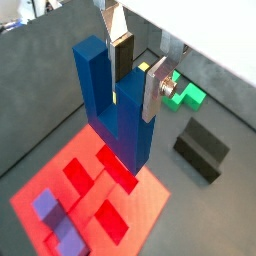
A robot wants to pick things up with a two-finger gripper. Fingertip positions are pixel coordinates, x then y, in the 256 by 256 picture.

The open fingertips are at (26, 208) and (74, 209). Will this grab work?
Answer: Yes

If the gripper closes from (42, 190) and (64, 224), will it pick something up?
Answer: Yes

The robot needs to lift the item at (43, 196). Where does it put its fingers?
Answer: [[37, 226], [62, 194]]

